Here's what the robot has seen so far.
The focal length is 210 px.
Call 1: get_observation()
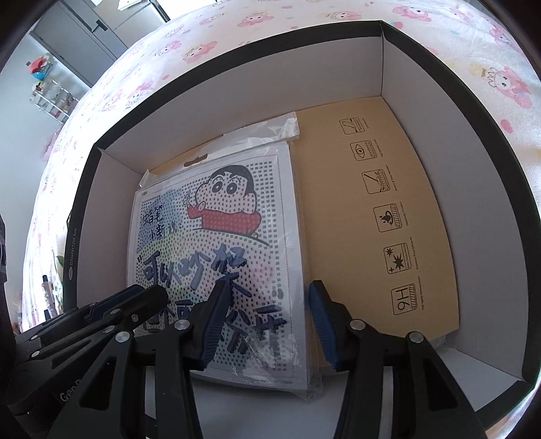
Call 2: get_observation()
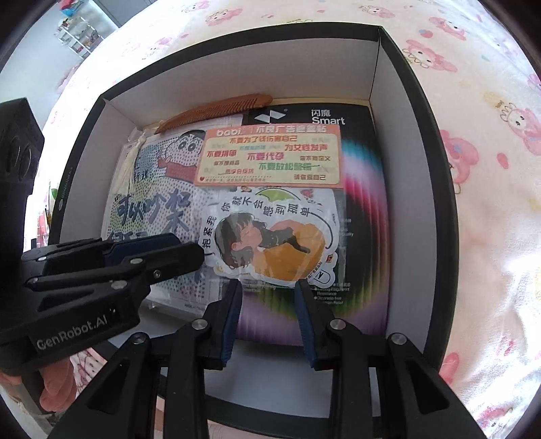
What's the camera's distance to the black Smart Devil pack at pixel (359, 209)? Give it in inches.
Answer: Around 4.9 in
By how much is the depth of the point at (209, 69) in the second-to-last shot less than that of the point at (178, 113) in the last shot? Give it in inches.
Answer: 3.2 in
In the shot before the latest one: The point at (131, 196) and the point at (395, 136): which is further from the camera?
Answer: The point at (131, 196)
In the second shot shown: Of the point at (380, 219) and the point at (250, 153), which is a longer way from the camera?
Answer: The point at (250, 153)
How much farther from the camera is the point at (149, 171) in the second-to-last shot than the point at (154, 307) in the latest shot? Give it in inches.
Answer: 2.1 in
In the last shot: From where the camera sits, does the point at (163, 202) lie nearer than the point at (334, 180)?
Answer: Nope
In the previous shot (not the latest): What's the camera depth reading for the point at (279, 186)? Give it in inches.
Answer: Around 5.4 in
